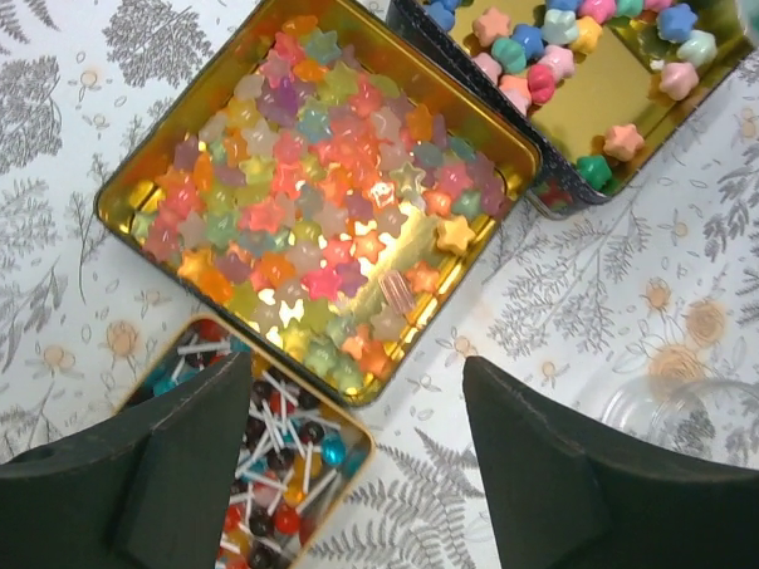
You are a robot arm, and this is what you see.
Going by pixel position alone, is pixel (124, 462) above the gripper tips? No.
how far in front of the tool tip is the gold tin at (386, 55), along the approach Roughly 20.5cm.
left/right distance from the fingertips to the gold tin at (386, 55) 1.5cm right.
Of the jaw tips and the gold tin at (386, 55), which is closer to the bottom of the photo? The jaw tips.
